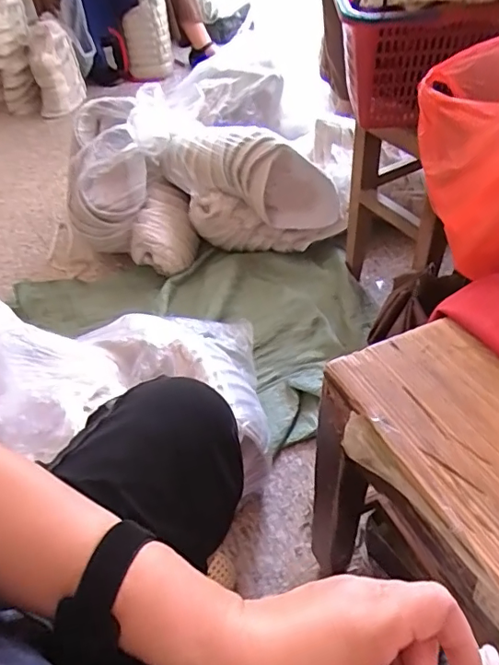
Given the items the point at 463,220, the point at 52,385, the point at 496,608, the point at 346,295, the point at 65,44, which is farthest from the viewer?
the point at 65,44

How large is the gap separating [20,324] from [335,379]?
53.1 centimetres

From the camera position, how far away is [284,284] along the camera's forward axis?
1.181 metres

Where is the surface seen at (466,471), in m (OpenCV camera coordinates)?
(0.155, 0.099, 0.369)

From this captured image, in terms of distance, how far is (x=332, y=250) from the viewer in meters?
1.181

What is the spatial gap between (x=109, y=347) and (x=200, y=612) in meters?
0.631

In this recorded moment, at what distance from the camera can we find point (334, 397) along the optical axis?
1.464 ft

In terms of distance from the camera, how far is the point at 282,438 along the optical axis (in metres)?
0.917

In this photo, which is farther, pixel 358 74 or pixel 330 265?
pixel 330 265

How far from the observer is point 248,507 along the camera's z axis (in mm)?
850

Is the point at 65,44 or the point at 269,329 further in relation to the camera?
the point at 65,44

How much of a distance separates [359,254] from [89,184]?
0.604m

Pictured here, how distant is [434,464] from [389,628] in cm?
14.8

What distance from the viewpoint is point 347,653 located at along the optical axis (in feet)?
0.814

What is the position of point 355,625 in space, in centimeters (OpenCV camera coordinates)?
(5.2, 14.2, 25.1)

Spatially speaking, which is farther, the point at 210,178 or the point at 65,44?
the point at 65,44

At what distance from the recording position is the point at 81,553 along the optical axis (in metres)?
0.270

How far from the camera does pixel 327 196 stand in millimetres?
1165

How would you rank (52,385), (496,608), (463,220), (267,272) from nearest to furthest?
(496,608), (463,220), (52,385), (267,272)

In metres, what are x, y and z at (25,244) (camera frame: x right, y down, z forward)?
(-0.570, -0.223, 1.315)

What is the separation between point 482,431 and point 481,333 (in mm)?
92

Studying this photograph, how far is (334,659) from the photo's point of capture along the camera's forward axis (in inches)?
9.75

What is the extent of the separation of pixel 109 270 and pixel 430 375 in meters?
0.969
